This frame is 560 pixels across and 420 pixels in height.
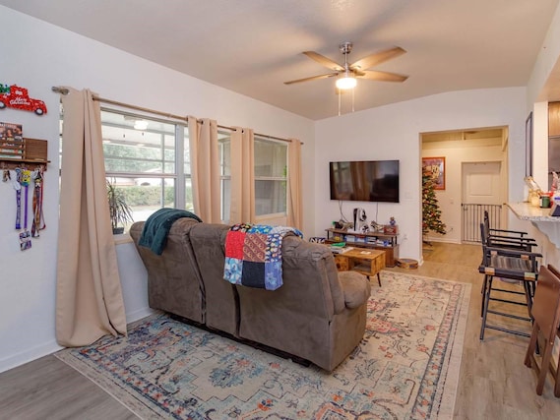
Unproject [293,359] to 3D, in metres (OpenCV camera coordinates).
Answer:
(0.10, 1.12, 2.37)

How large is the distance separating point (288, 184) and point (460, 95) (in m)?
2.88

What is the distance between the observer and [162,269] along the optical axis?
2.97 metres

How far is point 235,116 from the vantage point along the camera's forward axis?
4.32 meters

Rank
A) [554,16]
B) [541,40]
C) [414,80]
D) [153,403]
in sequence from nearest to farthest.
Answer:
1. [153,403]
2. [554,16]
3. [541,40]
4. [414,80]

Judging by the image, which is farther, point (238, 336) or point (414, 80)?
point (414, 80)

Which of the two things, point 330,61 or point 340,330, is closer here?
point 340,330

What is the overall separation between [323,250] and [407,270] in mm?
3373

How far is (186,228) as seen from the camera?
2.59 m

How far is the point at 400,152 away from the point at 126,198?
414cm

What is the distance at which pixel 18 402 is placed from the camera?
2.00m

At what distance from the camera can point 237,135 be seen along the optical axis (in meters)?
4.26

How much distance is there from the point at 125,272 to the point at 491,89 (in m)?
5.20

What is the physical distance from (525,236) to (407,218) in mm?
1560

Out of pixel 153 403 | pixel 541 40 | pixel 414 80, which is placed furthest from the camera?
pixel 414 80

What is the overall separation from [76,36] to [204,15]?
1.16 m

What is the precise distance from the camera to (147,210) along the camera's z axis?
3.42 metres

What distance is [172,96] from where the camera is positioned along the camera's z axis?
138 inches

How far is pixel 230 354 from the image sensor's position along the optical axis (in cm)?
249

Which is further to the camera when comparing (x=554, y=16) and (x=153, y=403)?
(x=554, y=16)

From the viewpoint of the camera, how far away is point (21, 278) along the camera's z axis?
2.46 m

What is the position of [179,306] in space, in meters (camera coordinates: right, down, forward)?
(-0.93, 0.90, 2.97)

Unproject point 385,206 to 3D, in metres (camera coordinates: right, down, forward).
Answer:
(1.80, -0.07, 5.41)
